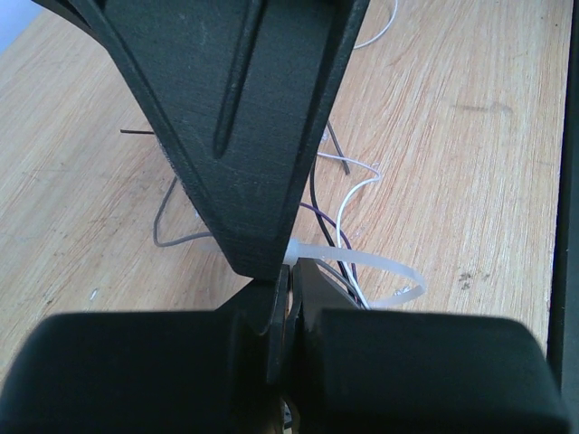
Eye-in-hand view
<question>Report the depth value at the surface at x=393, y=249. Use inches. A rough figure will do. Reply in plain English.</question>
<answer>Measured from the camera, the surface at x=393, y=249 is 9 in away.</answer>
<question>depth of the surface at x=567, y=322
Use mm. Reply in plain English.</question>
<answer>In camera coordinates, the surface at x=567, y=322 has a depth of 190 mm.</answer>
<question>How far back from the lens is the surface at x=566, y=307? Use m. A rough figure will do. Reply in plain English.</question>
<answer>The surface at x=566, y=307 has a depth from the camera of 0.19 m.</answer>
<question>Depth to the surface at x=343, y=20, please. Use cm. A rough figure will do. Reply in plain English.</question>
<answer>The depth of the surface at x=343, y=20 is 8 cm.</answer>
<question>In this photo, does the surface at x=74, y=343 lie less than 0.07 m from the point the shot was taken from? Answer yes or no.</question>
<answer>yes</answer>
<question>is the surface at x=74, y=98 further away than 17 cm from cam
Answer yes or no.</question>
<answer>yes</answer>
